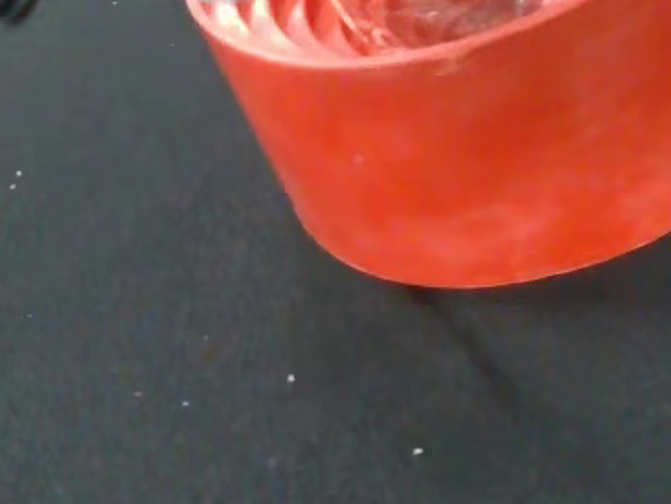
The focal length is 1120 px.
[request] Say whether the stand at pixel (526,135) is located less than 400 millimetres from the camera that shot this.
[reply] Yes
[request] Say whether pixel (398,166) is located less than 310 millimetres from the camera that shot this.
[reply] Yes
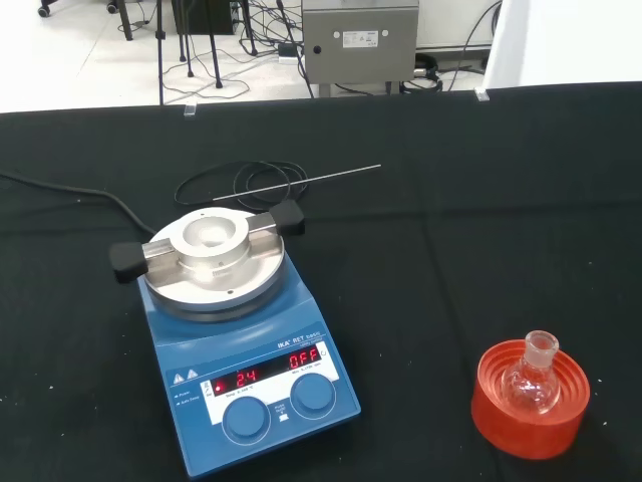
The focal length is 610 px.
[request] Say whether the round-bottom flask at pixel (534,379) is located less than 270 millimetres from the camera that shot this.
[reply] No
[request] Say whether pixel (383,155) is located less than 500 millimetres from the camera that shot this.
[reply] No
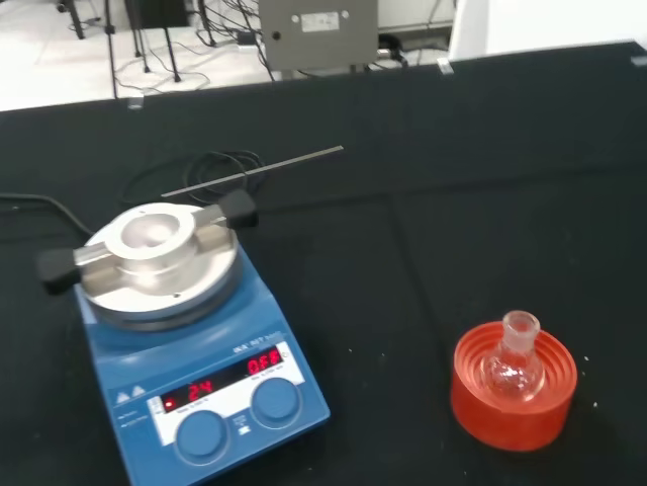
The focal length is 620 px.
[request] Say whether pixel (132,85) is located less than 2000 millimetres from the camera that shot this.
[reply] No
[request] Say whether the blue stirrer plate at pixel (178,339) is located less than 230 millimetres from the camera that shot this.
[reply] No
